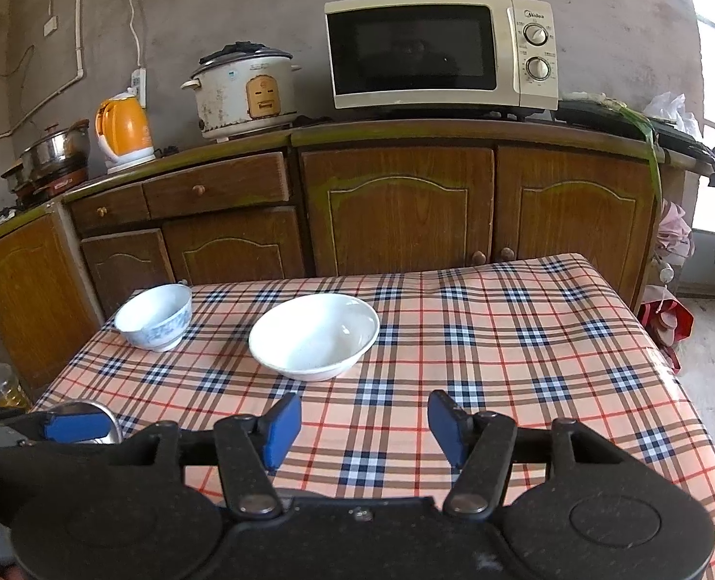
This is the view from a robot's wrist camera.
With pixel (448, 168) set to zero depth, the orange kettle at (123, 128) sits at 17.7 cm.
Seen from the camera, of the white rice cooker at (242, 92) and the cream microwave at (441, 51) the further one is the white rice cooker.
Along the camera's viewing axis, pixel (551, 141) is 55.6 cm out.
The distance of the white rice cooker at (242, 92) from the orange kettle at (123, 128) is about 39.7 cm.
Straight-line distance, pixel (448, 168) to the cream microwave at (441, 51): 24.9 cm.
